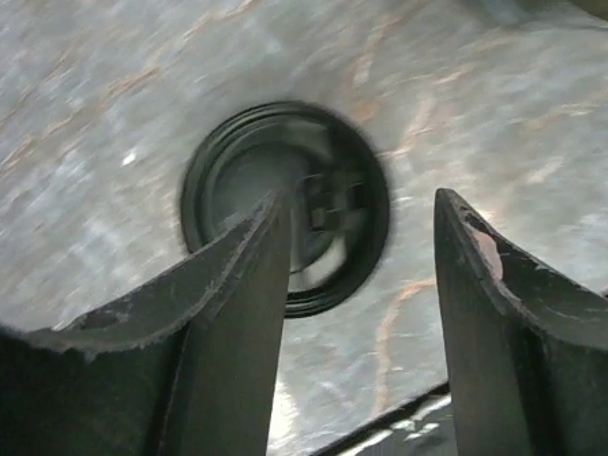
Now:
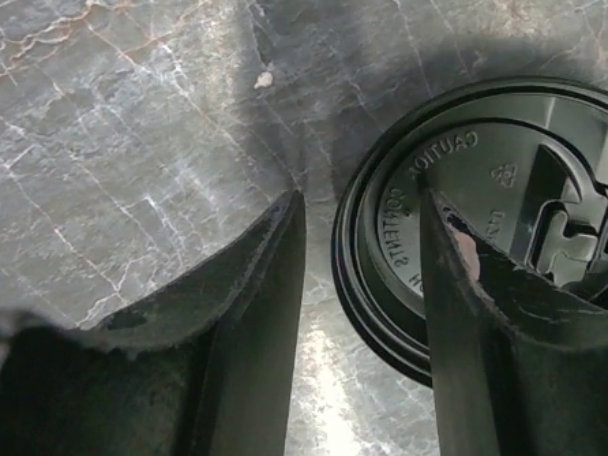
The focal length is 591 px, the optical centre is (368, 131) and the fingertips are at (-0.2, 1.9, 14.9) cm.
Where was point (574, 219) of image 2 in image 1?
[325, 186]
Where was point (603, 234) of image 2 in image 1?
[344, 196]
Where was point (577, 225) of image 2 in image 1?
[327, 190]
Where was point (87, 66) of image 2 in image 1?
[30, 174]
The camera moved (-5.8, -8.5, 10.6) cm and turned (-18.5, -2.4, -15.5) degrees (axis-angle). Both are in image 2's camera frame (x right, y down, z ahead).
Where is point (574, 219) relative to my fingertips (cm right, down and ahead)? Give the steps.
In image 1: (325, 186)
Lens distortion: small
Corrected for the turn = (325, 186) rotated by (18.5, 2.4, 15.5) degrees = (362, -16)
Disparity in y = -16 - 219 = -235 px
Pixels from centre = -16 - 131 = -147 px
Depth = (focal length * move down - pixels from centre * move ahead) / disparity = (591 * (-8.5) - (-147) * 10.6) / (-235) = (-5023.5 - (-1558.2)) / (-235) = -3465.3 / (-235) = 14.7 cm
Right of the camera = (x - centre x) * depth / focal length = (574 - 368) * 14.7 / 591 = 5.1 cm
Down from the camera = (y - centre y) * depth / focal length = (219 - 131) * 14.7 / 591 = 2.2 cm
Offset = (right, down, depth) - fingertips = (5.1, 2.2, 14.7) - (-0.2, 1.9, 14.9) = (5.3, 0.3, -0.2) cm
If I closed now, would that point be between the fingertips? no
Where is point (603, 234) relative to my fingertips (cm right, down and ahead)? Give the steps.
In image 1: (344, 196)
Lens distortion: small
Corrected for the turn = (344, 196) rotated by (18.5, 2.4, 15.5) degrees = (378, 0)
Disparity in y = 0 - 234 = -234 px
Pixels from centre = 0 - 131 = -131 px
Depth = (focal length * move down - pixels from centre * move ahead) / disparity = (591 * (-8.5) - (-131) * 10.6) / (-234) = (-5023.5 - (-1388.6)) / (-234) = -3634.9 / (-234) = 15.5 cm
Right of the camera = (x - centre x) * depth / focal length = (603 - 368) * 15.5 / 591 = 6.2 cm
Down from the camera = (y - centre y) * depth / focal length = (234 - 131) * 15.5 / 591 = 2.7 cm
Offset = (right, down, depth) - fingertips = (6.2, 2.7, 15.5) - (-0.2, 1.9, 14.9) = (6.4, 0.8, 0.6) cm
If I closed now, would that point be between the fingertips? no
